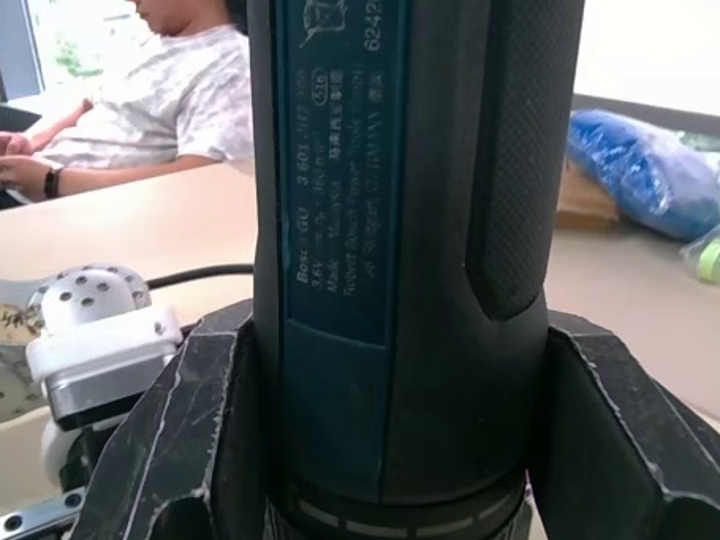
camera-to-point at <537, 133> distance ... 6.2 centimeters.
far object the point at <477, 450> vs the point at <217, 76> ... The point at <217, 76>.
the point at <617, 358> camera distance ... 7.3 centimeters.
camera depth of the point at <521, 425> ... 7.8 centimeters.
